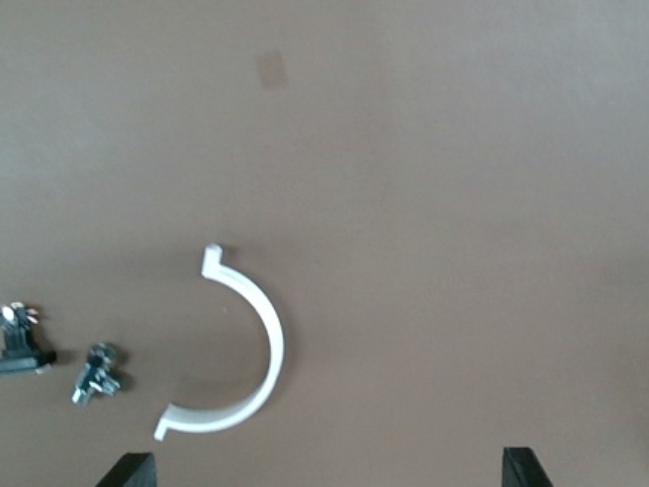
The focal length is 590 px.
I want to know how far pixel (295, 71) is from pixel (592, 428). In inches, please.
17.3 inches
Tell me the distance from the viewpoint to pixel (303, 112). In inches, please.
20.5 inches
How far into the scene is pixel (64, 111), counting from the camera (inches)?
21.3 inches
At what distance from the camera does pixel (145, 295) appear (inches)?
22.3 inches
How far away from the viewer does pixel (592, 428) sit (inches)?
21.8 inches
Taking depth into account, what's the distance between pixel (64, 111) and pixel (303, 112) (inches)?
8.4 inches
